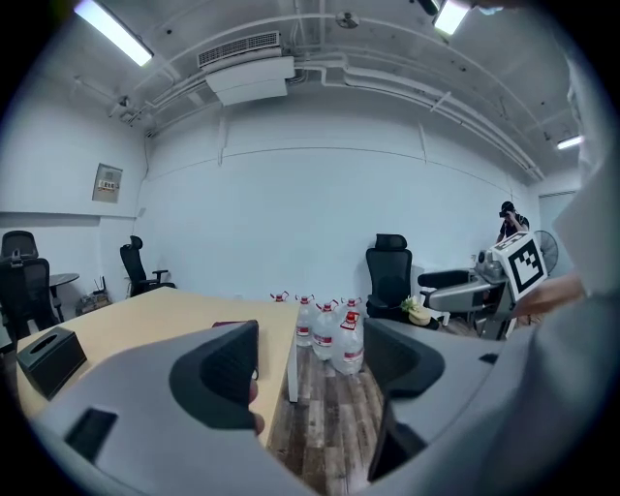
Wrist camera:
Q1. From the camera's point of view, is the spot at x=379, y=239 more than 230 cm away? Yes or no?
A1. No

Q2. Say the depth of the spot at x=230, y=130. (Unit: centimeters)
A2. 147.4 cm.

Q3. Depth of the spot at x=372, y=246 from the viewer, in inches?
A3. Estimated at 58.4 in.

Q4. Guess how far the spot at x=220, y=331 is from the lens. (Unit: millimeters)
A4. Depth: 66 mm.

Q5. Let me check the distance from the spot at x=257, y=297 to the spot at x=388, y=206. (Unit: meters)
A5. approx 1.804 m

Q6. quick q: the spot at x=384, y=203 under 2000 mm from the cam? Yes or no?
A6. Yes

